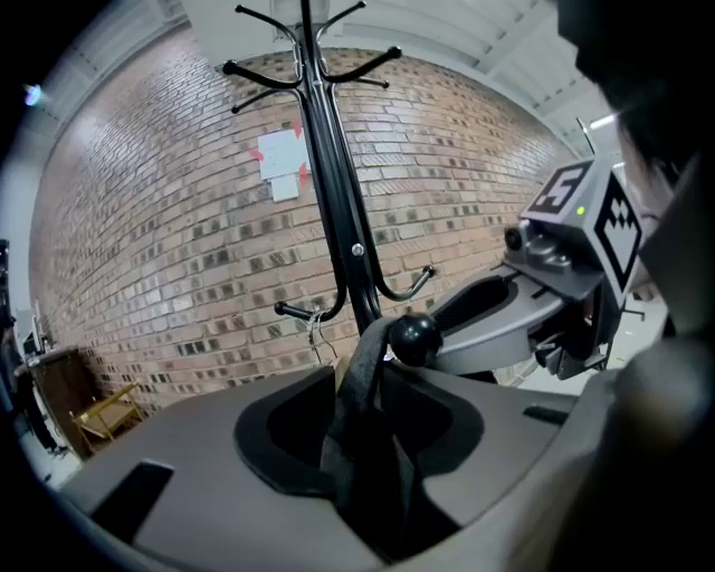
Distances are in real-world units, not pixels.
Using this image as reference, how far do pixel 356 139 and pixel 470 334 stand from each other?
74.2cm

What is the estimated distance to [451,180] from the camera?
61.5 centimetres

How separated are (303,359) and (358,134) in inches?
34.29

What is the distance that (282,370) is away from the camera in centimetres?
53.7

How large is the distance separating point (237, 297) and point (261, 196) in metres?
0.355

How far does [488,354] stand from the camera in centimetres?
8.6

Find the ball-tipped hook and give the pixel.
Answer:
(413,340)

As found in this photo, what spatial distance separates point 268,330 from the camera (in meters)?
0.524

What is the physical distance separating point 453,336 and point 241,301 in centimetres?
60.7

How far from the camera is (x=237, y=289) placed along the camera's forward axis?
1.626 feet

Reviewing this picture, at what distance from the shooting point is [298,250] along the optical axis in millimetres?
526

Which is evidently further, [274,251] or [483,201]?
[483,201]

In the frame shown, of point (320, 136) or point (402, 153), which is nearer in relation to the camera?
point (320, 136)

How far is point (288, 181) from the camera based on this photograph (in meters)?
0.496

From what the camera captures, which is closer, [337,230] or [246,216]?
[337,230]

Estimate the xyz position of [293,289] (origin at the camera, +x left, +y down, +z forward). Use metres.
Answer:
(0.214, 0.013, 0.532)

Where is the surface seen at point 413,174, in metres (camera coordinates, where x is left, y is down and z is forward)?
(-0.219, -0.441, 0.580)

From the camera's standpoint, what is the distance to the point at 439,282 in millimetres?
631
